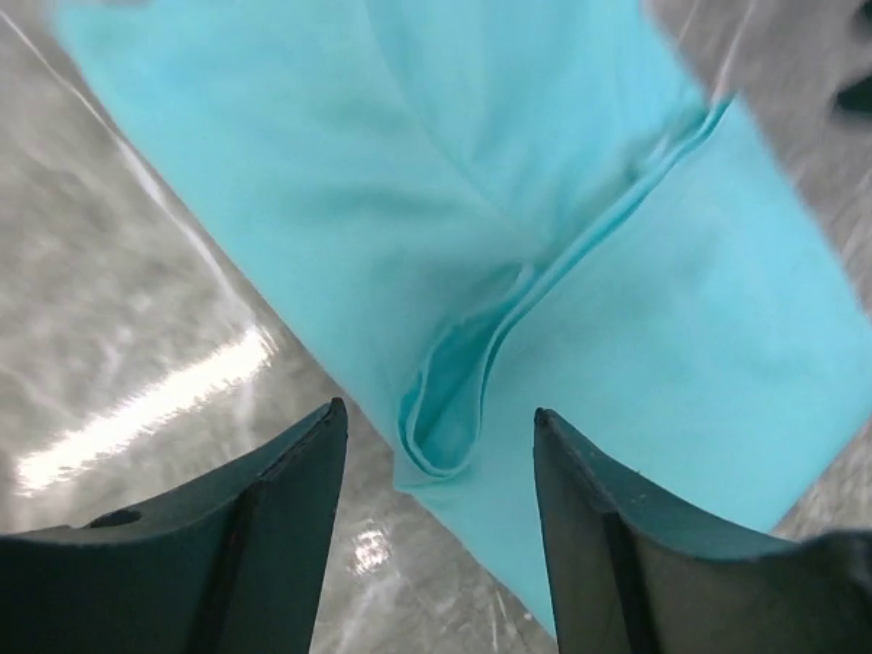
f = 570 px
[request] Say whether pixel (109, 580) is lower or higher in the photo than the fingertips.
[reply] Lower.
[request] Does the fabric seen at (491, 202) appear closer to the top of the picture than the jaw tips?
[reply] Yes.
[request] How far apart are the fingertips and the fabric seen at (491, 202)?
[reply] 6.0 inches.
